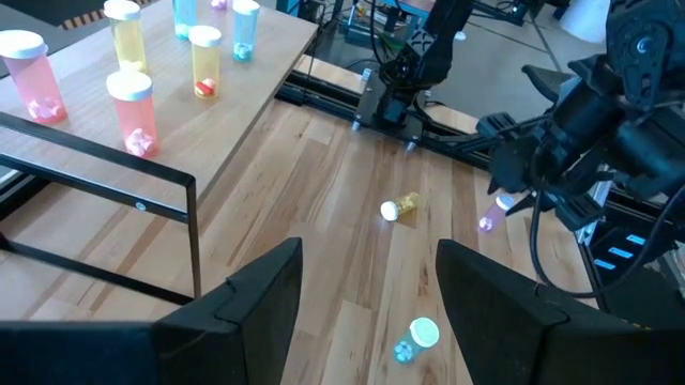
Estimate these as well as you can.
Question: After the pink bottle located at <130, 83> and the white cap located at <23, 43> trade places, the pink bottle located at <130, 83> ends up on which side of where it started in the image, left or right?
Answer: Left.

Question: Suppose the image is rotated so its left edge becomes the top edge. Would the white cap located at <23, 43> be above or below the pink bottle located at <130, 83>?
Answer: Above.

